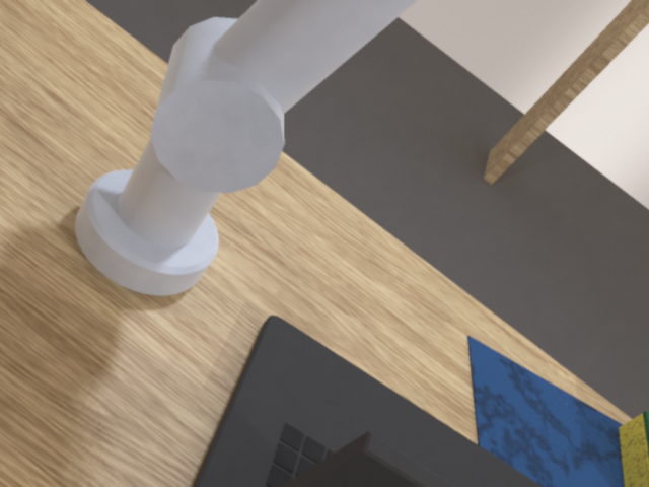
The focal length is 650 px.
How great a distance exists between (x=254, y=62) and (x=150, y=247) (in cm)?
16.9

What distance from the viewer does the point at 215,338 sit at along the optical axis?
513 millimetres

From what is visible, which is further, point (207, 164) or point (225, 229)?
point (225, 229)

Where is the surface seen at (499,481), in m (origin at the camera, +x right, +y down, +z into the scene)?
(0.149, 0.203, 0.567)

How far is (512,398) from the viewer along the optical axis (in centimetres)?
68.5

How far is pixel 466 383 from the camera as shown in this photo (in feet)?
2.173

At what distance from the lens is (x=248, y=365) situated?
19.50 inches

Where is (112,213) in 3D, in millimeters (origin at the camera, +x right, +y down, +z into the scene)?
(-163, -23, 491)

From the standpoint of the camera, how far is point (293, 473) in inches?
17.75

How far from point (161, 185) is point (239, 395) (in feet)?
0.532

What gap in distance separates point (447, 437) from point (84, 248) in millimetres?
341

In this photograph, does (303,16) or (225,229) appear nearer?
(303,16)

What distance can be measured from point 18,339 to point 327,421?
0.760 feet

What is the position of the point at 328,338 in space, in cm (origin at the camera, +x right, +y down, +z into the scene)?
(0.3, 8.6, 58.9)

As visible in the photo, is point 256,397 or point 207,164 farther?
point 256,397

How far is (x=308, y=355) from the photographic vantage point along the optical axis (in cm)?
53.9

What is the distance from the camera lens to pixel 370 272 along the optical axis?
27.58 inches

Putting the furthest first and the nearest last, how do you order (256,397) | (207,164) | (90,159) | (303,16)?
(90,159) > (256,397) > (207,164) > (303,16)

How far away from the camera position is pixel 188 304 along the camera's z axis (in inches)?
20.49

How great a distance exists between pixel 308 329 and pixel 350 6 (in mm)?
296

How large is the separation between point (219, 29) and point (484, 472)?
16.43 inches

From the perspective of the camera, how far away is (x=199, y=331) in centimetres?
50.8

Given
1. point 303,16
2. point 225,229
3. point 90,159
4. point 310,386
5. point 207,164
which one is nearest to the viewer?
point 303,16
